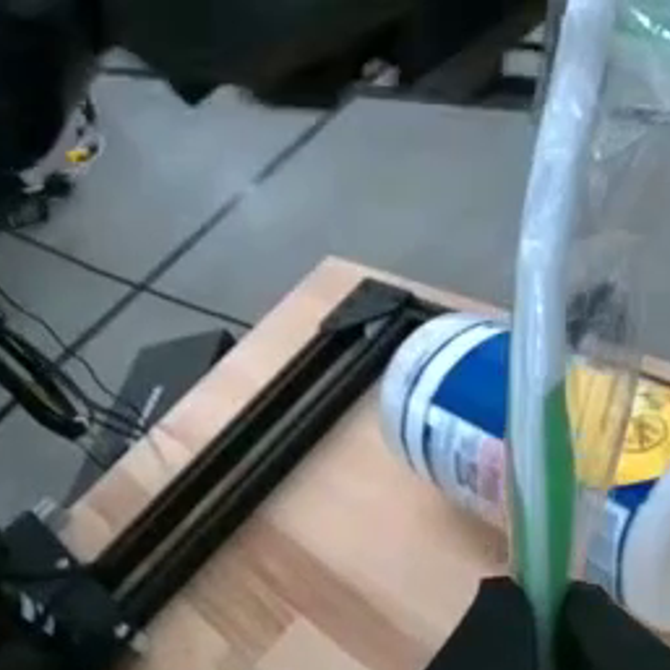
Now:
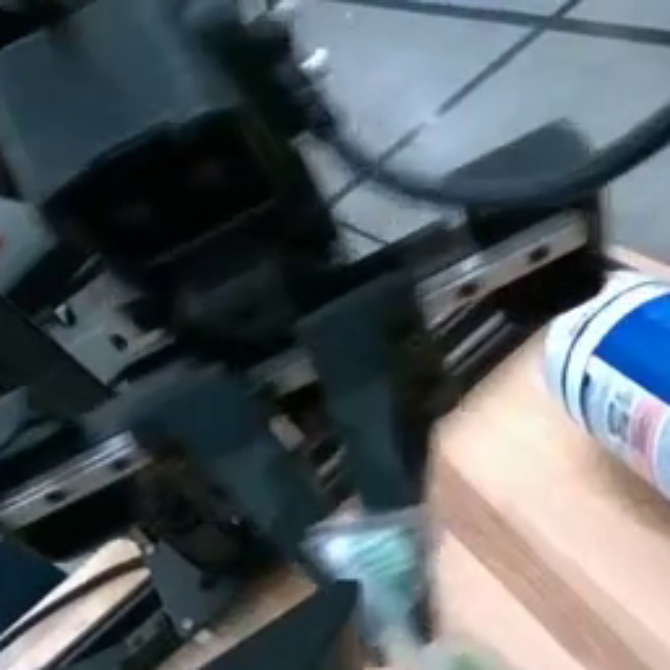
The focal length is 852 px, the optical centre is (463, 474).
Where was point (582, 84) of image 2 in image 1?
[397, 149]
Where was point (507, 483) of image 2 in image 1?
[356, 551]
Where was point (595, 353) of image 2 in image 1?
[434, 401]
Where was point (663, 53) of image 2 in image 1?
[477, 115]
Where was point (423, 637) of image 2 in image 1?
out of view
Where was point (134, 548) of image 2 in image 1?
out of view
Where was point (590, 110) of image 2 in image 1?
[406, 171]
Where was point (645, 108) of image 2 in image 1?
[459, 166]
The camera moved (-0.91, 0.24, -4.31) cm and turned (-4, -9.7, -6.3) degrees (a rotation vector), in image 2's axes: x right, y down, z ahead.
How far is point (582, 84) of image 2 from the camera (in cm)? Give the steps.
Match in image 1: (397, 149)
Lens distortion: small
With the camera's turn undone = (397, 149) rotated by (4, 9.7, 6.3) degrees = (582, 80)
Parallax in y = 80 − 84 = -4 px, too small to triangulate
Depth ≈ 275.7 cm
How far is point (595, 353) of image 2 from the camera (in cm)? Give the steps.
Match in image 1: (434, 401)
Lens distortion: small
With the camera's turn undone = (434, 401) rotated by (4, 9.7, 6.3) degrees = (591, 345)
Parallax in y = 345 − 353 = -8 px, too small to triangulate
Depth ≈ 50.2 cm
